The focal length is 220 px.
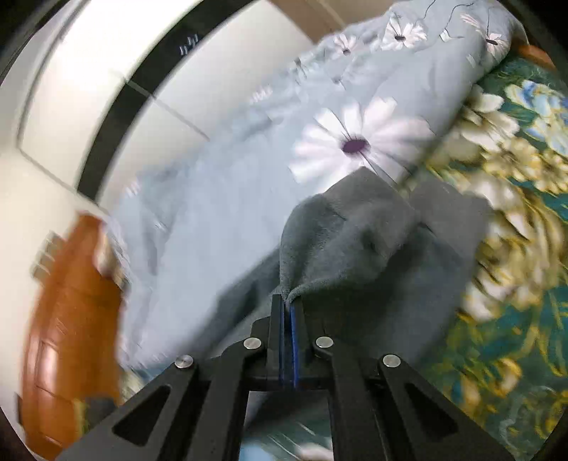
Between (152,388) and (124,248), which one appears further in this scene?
(124,248)

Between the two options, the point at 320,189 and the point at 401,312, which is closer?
the point at 401,312

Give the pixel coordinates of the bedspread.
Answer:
(514,212)

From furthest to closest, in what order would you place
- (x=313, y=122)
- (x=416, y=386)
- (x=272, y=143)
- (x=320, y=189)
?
1. (x=272, y=143)
2. (x=313, y=122)
3. (x=320, y=189)
4. (x=416, y=386)

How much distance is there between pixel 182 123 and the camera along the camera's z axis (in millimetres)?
1327

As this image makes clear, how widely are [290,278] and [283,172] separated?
275mm

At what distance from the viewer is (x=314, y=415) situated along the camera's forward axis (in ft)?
0.626

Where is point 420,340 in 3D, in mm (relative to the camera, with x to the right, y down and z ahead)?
(123, 88, 153)

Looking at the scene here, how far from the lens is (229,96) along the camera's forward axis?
1.282 metres

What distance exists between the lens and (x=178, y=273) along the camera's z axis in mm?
557

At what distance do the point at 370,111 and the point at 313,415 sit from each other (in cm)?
40.7

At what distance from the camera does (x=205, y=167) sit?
904 millimetres

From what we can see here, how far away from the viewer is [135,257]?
2.685ft

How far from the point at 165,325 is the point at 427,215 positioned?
596 millimetres

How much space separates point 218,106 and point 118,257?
3.988 ft

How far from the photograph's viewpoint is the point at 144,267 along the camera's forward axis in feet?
2.575

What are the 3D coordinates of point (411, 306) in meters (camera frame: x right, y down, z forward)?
(0.118, 0.059, 0.169)

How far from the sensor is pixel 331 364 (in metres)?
0.064

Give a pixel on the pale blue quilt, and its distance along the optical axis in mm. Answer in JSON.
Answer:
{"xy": [220, 212], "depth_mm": 517}
